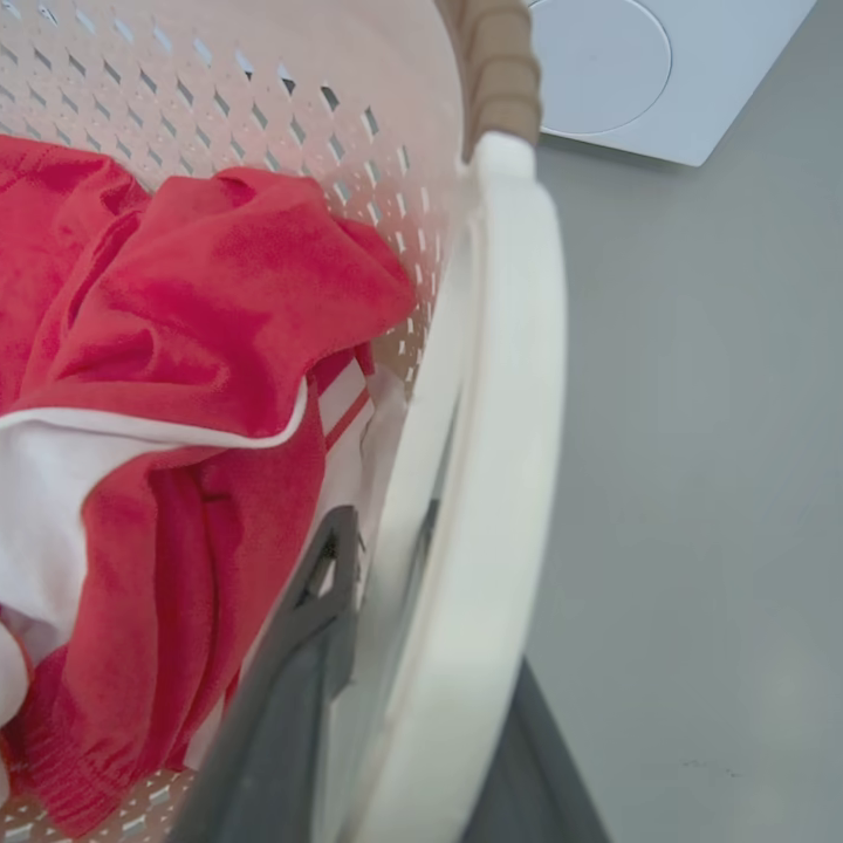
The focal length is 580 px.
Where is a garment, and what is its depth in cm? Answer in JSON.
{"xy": [151, 378], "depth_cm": 12.8}
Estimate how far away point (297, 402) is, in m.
0.129
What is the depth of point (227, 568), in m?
0.136
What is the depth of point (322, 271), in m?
0.135
